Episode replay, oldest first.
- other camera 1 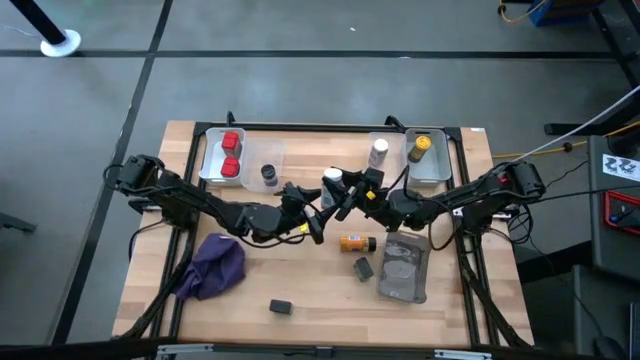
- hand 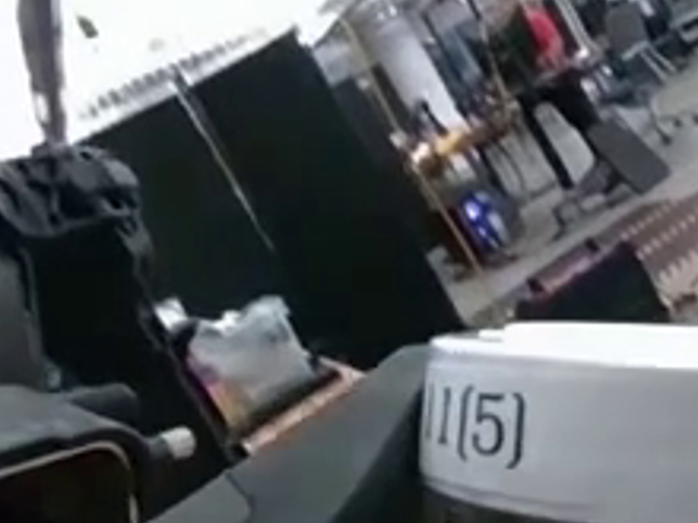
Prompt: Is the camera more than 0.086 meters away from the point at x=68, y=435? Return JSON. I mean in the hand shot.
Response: {"result": true}

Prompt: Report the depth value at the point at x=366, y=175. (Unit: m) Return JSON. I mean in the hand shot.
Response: {"result_m": 3.74}

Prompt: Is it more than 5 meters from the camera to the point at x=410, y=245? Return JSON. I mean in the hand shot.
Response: {"result": false}

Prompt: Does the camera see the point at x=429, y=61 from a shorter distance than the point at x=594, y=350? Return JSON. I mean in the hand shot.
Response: {"result": false}

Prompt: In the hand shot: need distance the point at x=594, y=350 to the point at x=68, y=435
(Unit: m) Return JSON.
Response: {"result_m": 0.11}

